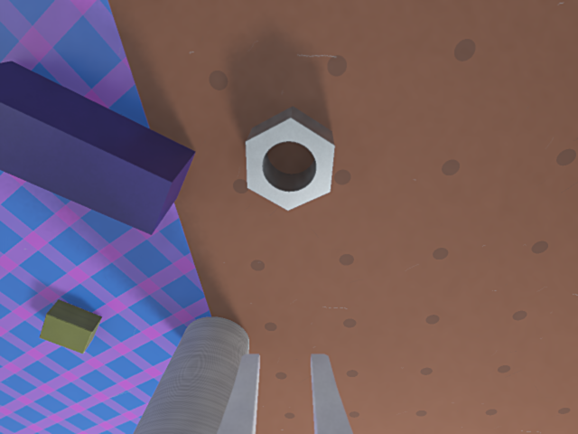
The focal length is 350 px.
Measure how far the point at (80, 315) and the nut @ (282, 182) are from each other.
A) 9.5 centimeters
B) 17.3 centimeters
B
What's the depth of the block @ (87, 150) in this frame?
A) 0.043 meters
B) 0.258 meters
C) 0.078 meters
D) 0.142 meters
D
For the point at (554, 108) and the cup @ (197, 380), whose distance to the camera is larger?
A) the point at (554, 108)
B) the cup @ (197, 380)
B
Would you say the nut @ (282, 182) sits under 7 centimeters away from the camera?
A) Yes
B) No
B
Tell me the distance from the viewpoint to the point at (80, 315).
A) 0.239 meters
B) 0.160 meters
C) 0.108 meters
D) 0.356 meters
A
